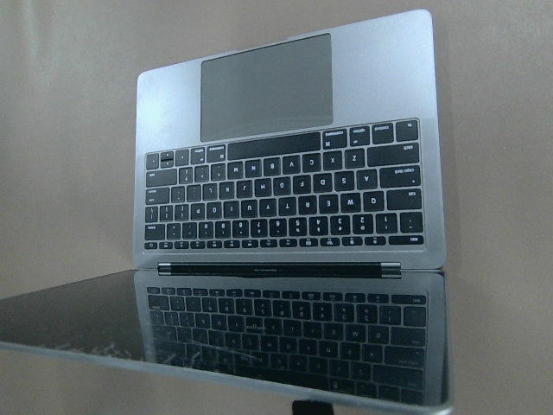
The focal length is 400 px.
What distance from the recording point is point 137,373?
0.42 m

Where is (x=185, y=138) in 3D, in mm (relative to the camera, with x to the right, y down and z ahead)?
(-95, -69, 410)

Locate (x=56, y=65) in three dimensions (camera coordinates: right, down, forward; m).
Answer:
(-0.282, -0.180, 0.509)

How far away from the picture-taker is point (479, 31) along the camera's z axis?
31.8cm

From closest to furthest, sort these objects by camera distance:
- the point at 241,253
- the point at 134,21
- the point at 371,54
the point at 371,54 < the point at 241,253 < the point at 134,21

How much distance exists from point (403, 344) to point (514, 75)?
0.24 metres

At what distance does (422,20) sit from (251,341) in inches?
11.33

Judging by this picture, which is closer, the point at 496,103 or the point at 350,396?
the point at 350,396

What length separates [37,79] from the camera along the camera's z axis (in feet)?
1.71

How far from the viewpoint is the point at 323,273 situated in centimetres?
34.3

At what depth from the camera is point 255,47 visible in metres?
0.39

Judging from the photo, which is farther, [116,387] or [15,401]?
[15,401]

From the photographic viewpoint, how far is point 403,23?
335 millimetres

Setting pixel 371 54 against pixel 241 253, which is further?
pixel 241 253

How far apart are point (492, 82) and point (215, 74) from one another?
250 mm

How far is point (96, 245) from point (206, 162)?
6.78 inches

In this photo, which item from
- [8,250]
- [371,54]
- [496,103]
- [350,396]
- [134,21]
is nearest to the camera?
[350,396]

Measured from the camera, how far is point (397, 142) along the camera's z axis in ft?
1.07

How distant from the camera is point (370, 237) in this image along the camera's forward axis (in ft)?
1.08

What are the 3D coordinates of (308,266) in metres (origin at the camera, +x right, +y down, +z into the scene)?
(0.027, 0.053, 0.350)

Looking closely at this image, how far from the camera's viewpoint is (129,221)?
439 mm

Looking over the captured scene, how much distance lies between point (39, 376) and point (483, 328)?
48.1 cm

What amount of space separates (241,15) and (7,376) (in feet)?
1.67
